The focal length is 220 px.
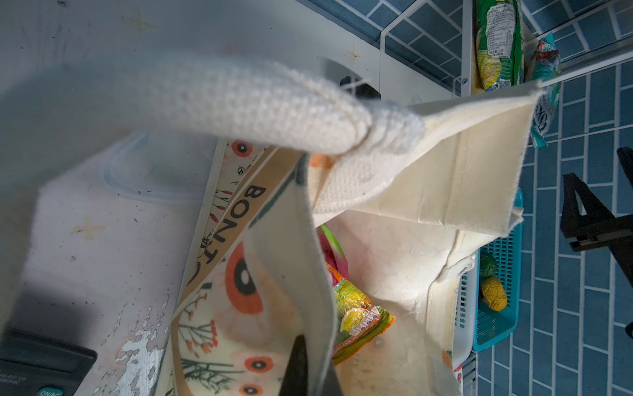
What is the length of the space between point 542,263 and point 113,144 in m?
0.908

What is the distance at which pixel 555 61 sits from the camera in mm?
389

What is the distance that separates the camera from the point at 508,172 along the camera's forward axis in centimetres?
11.5

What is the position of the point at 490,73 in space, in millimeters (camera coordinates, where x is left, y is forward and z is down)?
(-255, 311, -186)

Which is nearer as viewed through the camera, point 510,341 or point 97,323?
point 97,323

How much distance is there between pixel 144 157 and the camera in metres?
0.255

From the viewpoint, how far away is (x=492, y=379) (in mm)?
669

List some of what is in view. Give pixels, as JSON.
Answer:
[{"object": "magenta dragon fruit", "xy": [329, 247]}, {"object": "rope handle", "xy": [256, 106]}, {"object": "orange-green snack packet", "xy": [359, 318]}]

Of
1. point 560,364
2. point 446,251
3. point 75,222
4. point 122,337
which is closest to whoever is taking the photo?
point 446,251

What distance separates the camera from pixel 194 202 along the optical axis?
0.281 meters

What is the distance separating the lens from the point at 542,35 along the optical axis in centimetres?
44.4

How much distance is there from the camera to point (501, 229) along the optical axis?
12.8 centimetres

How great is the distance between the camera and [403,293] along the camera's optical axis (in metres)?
0.246

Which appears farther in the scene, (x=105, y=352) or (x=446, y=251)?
(x=105, y=352)

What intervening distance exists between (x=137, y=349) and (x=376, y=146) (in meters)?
0.333

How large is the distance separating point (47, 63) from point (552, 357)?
1054mm

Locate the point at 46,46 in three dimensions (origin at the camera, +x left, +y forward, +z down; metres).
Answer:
(0.252, 0.214, -0.153)

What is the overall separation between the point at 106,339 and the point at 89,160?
0.181 m
